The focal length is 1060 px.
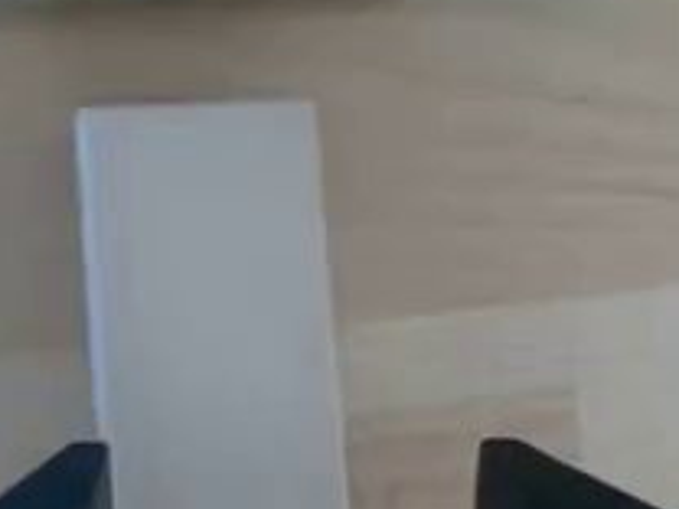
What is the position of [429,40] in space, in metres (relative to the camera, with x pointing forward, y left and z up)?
(0.156, -0.012, 0.030)

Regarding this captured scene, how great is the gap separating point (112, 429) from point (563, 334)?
0.067 m

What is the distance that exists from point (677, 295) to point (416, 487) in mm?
48

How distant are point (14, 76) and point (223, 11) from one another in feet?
0.098

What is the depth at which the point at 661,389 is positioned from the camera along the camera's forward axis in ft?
0.519

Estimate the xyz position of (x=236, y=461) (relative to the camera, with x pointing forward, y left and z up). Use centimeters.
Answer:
(12.6, 1.3, -2.5)

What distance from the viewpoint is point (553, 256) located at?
156 millimetres

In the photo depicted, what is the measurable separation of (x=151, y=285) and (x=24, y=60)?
1.44 inches

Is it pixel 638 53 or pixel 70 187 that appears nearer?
pixel 70 187

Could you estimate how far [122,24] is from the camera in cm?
14.2

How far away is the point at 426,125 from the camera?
15.4 cm

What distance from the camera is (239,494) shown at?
0.125 metres

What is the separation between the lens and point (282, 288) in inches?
5.23

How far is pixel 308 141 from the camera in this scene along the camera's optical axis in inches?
5.41

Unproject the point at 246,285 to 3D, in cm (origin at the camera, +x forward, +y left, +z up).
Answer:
(13.1, 1.2, -0.4)

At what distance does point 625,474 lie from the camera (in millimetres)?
155

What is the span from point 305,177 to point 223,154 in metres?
0.011

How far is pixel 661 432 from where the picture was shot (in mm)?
157

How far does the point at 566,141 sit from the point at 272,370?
2.30 inches
